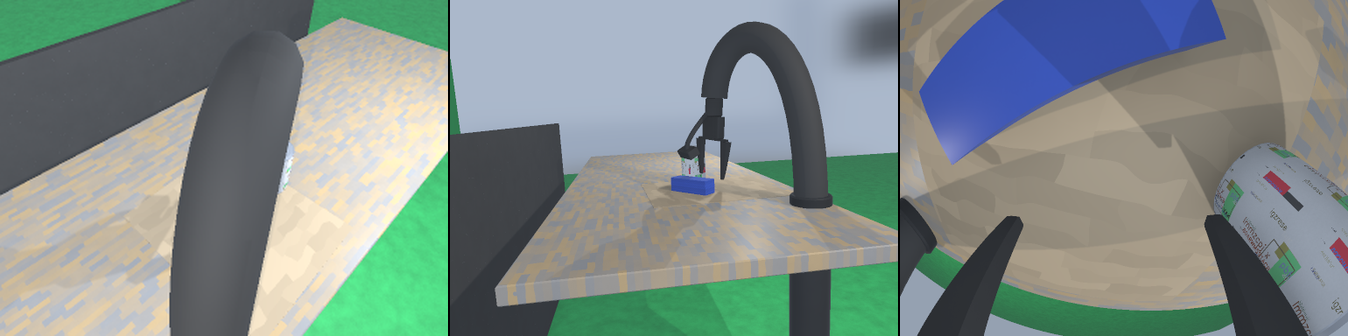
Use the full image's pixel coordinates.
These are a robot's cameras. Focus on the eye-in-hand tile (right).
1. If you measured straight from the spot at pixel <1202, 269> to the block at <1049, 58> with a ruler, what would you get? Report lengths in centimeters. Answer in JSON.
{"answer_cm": 21.1}
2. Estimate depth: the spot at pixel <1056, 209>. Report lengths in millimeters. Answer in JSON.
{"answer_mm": 117}
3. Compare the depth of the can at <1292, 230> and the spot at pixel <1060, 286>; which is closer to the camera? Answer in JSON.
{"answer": "can at <1292, 230>"}
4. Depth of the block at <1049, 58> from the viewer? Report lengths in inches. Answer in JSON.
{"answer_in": 1.7}
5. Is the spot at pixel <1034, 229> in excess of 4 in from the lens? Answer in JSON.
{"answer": true}
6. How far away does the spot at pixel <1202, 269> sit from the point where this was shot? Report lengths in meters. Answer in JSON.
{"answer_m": 0.164}
